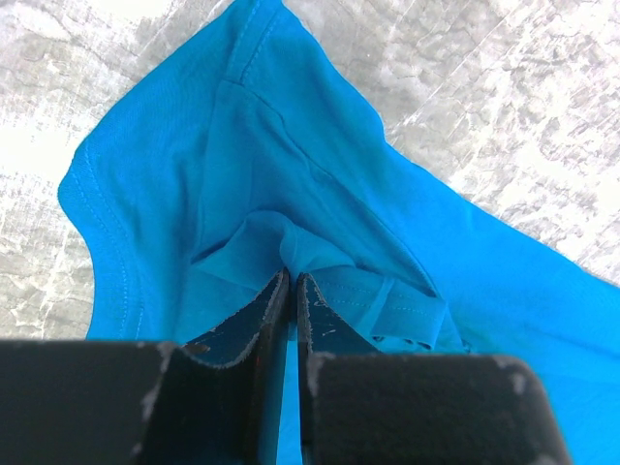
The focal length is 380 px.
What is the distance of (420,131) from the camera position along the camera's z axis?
0.602 ft

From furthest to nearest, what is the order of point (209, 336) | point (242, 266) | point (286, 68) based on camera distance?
point (242, 266) → point (286, 68) → point (209, 336)

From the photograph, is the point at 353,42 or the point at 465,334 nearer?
the point at 353,42

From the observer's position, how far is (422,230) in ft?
0.651

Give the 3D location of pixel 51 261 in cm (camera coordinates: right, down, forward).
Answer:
(-10.9, 1.1, 16.0)

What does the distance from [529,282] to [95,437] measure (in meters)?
0.271

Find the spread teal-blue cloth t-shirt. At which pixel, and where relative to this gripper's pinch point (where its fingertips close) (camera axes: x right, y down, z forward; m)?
[320, 185], offset (0.011, -0.040, 0.023)

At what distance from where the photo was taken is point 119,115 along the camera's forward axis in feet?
0.459

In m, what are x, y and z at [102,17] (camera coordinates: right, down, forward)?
(-0.072, -0.075, 0.130)

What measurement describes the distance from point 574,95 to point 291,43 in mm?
159

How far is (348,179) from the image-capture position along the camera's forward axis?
173mm

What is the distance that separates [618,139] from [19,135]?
30.3 cm

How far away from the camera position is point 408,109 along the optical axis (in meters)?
0.177

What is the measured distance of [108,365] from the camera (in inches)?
1.27

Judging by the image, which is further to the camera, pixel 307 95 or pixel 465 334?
pixel 465 334

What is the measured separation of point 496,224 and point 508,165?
0.034 metres

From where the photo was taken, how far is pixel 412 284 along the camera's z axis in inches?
8.25

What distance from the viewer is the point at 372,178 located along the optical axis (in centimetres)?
17.5
